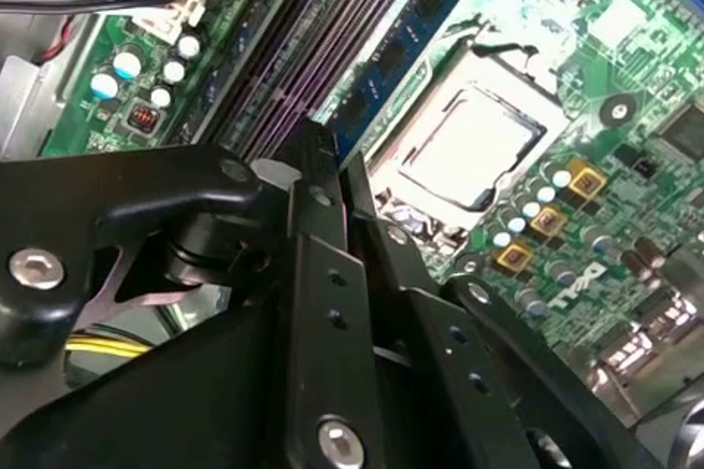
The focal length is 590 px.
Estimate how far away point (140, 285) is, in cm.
10.7
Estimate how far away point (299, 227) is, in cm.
11.2
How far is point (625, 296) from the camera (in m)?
0.236
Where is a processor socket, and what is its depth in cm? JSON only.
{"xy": [484, 122], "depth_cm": 18.6}
